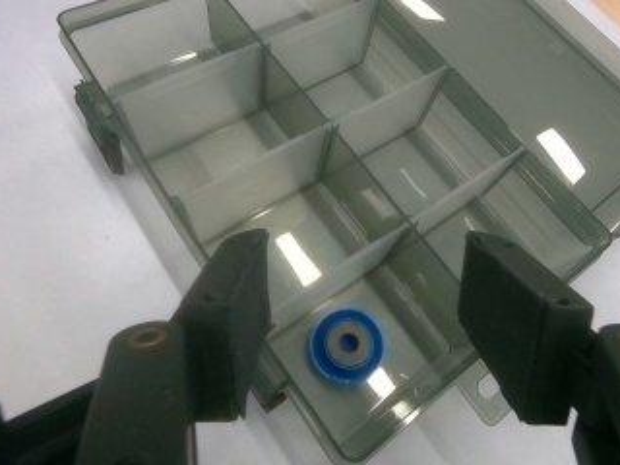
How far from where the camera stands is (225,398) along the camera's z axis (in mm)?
69

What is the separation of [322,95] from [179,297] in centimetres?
12.2

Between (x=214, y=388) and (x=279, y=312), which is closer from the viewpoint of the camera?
(x=214, y=388)

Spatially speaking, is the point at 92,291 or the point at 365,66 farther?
the point at 365,66

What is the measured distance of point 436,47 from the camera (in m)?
0.242

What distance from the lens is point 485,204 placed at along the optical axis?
19.8 centimetres

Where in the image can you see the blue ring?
(347, 345)

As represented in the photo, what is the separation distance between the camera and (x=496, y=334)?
0.084 m

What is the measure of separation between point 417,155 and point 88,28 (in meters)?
0.153

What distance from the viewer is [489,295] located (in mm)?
87

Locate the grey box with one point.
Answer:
(535, 146)

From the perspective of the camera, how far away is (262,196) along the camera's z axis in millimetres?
174

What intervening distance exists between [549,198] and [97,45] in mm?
199

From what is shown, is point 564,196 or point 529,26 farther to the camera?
point 529,26

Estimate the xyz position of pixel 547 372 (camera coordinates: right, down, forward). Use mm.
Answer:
(41, 24, 71)

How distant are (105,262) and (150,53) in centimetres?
10.0

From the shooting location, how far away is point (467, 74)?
23.6 cm

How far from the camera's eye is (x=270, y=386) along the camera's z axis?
130 millimetres

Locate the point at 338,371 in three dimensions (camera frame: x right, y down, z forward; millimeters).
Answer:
(11, 51, 155)
